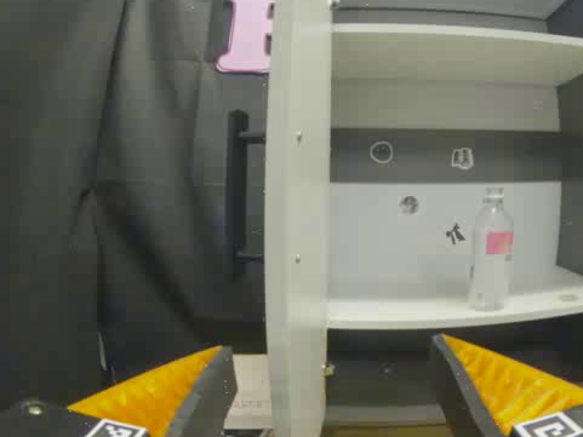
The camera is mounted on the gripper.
Question: I wonder if the spot at pixel column 246, row 21 is further away from the camera than the spot at pixel column 373, row 96. True or false?
Answer: true

Question: Figure out whether the spot at pixel column 207, row 295 or the spot at pixel column 499, row 331 is nearer the camera. Use a full sentence.
Answer: Comparing the spot at pixel column 499, row 331 with the spot at pixel column 207, row 295, the nearer to the camera is the spot at pixel column 499, row 331.

Question: Give me the depth of the spot at pixel column 468, row 13. A rough figure will do. Use a full sentence.
Answer: In this image, the depth of the spot at pixel column 468, row 13 is roughly 67 cm.

Question: Does the spot at pixel column 299, row 322 sit beyond the 50 cm mark from the camera? True or false?
Answer: false

